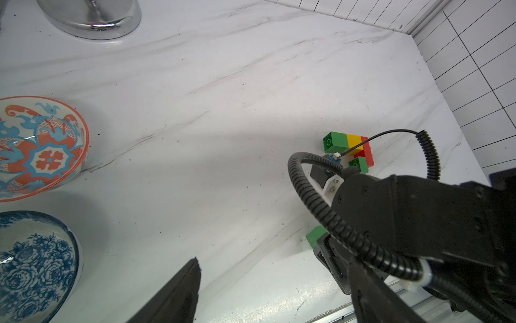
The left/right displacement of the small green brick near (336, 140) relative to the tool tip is 141 millimetres right.
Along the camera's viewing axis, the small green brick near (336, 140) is 370 millimetres out.
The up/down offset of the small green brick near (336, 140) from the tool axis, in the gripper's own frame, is 42 millimetres down.
